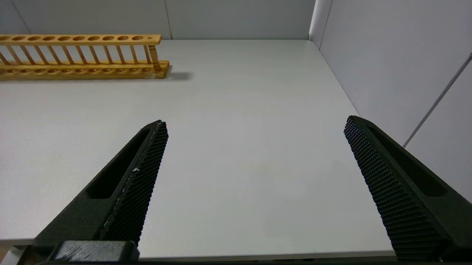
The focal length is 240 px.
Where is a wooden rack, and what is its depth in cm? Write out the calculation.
Position in the image: (110, 68)
Edges: (84, 35), (84, 78)
Apparent size = 78 - 35 = 43 px
Real size ≈ 9.3 cm
Depth = focal length * real size / apparent size = 240 * 9.3 / 43 = 51.9 cm
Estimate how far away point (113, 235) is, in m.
0.062
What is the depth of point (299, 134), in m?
0.426
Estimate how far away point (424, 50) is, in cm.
33.9
